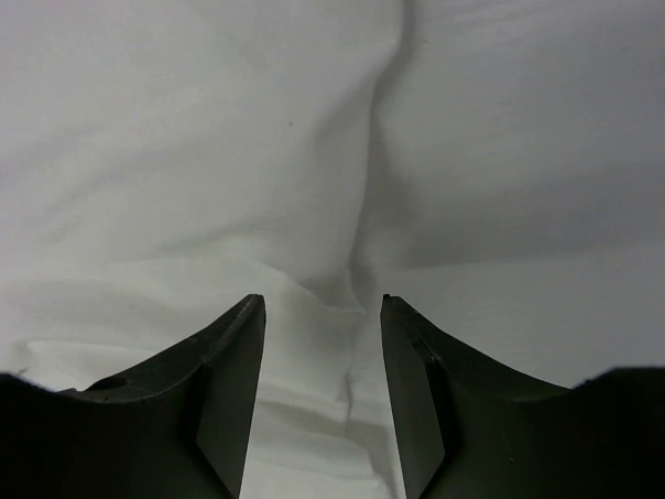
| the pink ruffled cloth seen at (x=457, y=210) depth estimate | not in the image |
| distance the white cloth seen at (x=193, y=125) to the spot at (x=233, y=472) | 106 millimeters |
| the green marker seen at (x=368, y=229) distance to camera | not in the image |
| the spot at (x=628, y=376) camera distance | 34 millimeters |
